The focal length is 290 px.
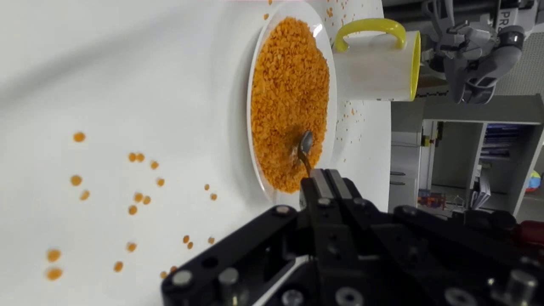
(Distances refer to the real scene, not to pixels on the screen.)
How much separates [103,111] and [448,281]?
0.139 metres

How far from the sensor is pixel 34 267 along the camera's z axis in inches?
4.33

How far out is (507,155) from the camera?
230.3 centimetres

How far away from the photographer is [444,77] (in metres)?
1.542

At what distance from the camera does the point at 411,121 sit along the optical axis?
87.55 inches

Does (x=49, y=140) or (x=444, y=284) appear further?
(x=49, y=140)

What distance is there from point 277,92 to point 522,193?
111.91 inches

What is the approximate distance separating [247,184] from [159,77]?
110mm

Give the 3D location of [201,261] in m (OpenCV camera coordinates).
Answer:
(-0.021, 0.034, 0.091)

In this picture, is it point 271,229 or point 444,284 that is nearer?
point 444,284

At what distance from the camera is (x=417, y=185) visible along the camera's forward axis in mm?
2402

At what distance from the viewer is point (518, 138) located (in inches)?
84.91

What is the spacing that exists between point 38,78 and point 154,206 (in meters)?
0.077

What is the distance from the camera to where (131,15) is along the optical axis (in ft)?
0.440

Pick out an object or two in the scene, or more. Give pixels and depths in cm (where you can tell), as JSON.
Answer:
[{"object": "plate", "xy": [297, 9]}, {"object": "spoon", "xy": [306, 144], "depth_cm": 27.7}]

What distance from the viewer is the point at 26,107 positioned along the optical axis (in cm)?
10.3

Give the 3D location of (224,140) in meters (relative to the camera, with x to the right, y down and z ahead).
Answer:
(-0.030, -0.008, 0.200)

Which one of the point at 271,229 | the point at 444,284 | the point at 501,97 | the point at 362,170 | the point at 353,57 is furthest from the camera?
the point at 501,97
